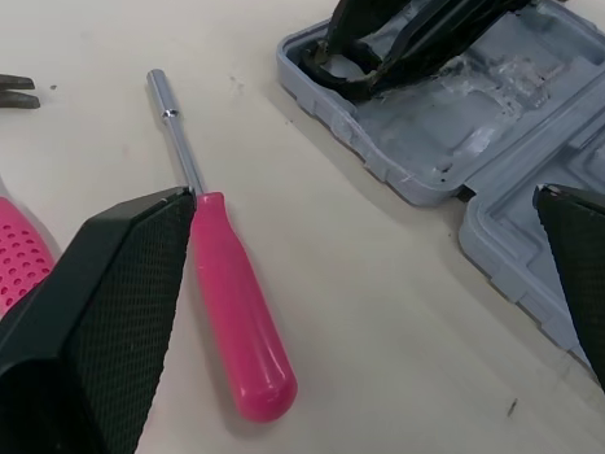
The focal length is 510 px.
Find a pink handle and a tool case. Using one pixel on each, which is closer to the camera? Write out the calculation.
Pink handle: at (261, 376), depth ~ 16.0 cm
Tool case: at (540, 107), depth ~ 28.3 cm
Compare the depths: 16.0 < 28.3
Closer: pink handle
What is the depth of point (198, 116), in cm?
25.5
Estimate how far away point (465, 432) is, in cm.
17.7
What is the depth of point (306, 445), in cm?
16.6
